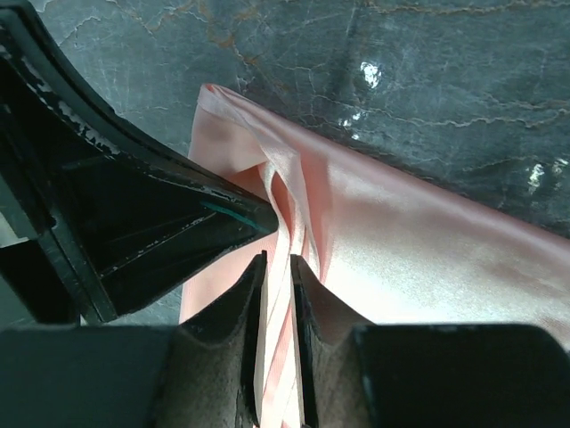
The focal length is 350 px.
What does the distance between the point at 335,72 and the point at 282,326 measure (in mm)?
126

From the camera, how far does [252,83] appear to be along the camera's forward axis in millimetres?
161

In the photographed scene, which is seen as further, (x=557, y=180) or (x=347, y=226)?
(x=347, y=226)

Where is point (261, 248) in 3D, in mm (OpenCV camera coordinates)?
(-11, 17, 180)

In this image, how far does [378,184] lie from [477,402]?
0.384 ft

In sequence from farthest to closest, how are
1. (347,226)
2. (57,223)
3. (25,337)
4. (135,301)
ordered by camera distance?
1. (347,226)
2. (135,301)
3. (57,223)
4. (25,337)

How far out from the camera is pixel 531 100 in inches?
4.37

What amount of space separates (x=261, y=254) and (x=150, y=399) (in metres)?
0.116

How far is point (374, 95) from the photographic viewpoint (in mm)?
135

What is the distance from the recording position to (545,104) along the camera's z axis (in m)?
0.109

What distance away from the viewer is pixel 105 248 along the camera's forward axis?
4.83 inches

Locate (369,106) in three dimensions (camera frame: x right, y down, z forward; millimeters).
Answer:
(34, -43, 137)

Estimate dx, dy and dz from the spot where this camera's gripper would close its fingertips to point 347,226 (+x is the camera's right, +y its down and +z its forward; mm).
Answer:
(30, -16, 3)

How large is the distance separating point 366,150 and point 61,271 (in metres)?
0.118

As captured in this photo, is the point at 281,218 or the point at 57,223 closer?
the point at 57,223

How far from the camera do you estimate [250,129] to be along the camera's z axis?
15.7 cm

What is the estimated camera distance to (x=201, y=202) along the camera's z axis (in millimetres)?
137

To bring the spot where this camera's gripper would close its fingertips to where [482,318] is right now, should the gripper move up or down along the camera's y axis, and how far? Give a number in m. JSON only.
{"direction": "down", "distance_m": 0.019}

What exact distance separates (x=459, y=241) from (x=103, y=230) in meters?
0.130

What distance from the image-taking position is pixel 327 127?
0.489 feet

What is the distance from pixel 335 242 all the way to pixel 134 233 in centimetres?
8.4

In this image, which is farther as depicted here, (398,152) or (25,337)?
(398,152)

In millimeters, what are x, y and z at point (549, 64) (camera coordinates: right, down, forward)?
(82, -46, 106)

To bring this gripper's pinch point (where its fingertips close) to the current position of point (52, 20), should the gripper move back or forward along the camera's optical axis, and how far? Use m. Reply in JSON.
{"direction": "forward", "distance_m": 0.071}

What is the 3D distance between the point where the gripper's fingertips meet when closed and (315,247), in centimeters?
2.1

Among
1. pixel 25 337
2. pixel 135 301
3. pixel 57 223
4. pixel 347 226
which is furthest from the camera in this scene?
pixel 347 226

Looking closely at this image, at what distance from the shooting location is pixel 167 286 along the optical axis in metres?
0.140
